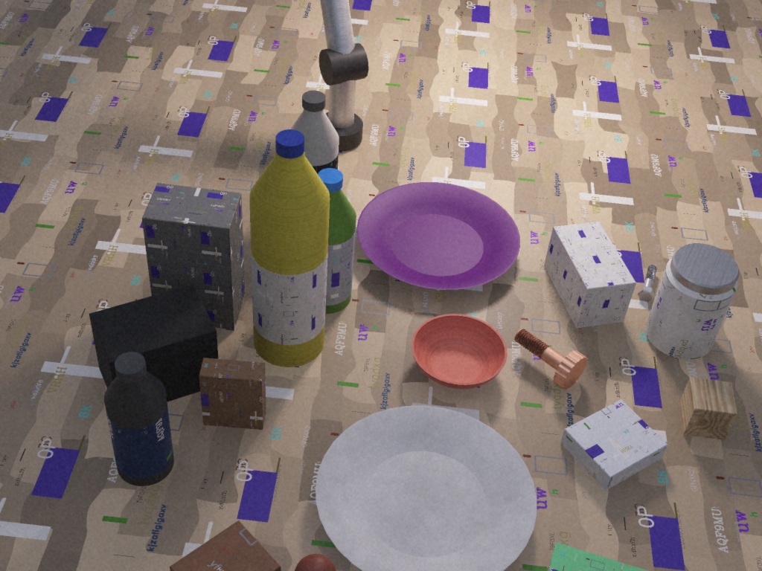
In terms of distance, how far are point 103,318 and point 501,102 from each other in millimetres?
824

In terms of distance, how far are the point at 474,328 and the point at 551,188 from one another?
0.353 metres

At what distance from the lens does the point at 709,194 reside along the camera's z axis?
1560 millimetres

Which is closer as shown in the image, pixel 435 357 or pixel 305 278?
pixel 305 278

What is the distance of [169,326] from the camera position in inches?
45.58

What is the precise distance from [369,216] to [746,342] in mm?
531

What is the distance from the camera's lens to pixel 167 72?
1704 mm

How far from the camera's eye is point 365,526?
1090mm

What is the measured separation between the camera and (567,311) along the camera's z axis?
1355 millimetres

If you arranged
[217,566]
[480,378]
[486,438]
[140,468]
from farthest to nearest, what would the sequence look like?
1. [480,378]
2. [486,438]
3. [140,468]
4. [217,566]

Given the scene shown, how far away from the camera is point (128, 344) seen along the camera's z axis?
1.133 m

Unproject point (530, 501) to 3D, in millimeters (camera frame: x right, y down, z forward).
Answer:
(162, 234, 1107)

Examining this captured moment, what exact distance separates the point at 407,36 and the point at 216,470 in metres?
0.989

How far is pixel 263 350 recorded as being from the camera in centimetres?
124.8

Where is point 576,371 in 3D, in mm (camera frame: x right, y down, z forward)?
(237, 104, 1241)

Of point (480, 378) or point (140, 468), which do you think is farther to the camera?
point (480, 378)

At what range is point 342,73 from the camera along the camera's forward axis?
1483 mm
